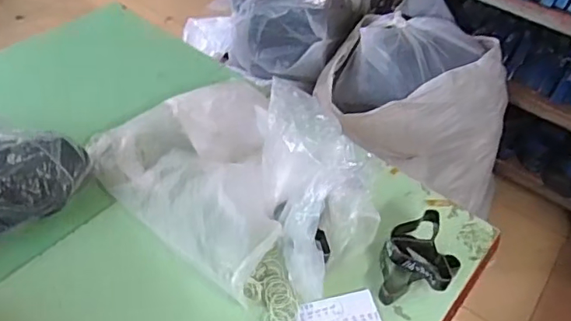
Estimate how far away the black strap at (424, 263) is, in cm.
83.5
